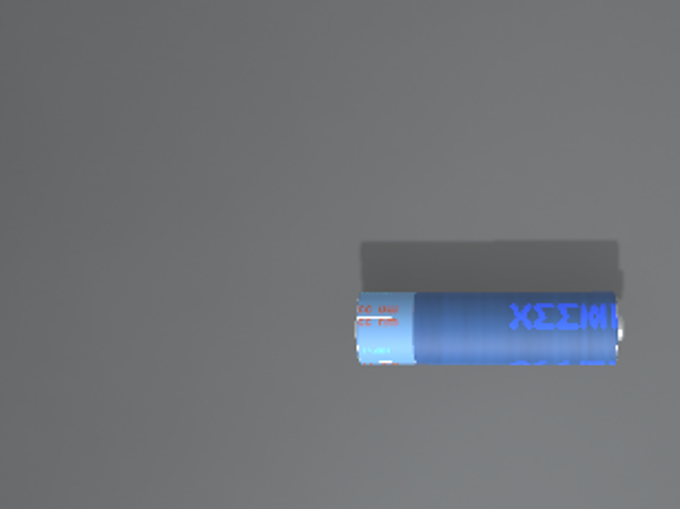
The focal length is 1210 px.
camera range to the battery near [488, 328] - 0.228 m
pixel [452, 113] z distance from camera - 0.228 m
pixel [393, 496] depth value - 0.261 m
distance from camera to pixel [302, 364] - 0.251 m
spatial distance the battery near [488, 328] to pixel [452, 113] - 0.041 m
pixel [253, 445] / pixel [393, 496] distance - 0.032 m
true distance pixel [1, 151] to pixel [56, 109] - 0.015 m
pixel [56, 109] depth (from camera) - 0.238 m
